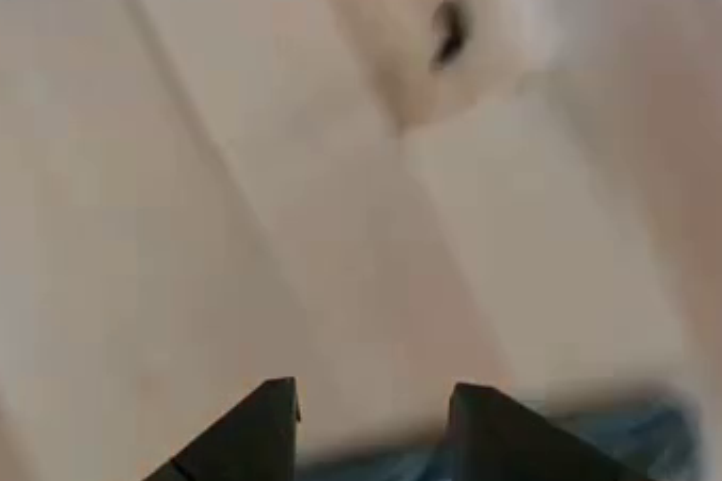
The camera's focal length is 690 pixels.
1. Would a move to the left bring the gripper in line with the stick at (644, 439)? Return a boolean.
false
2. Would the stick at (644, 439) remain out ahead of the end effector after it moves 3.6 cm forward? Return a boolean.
true
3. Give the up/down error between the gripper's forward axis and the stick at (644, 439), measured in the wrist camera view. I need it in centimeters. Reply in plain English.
The up/down offset of the stick at (644, 439) from the tool axis, in the gripper frame, is 4.4 cm down.
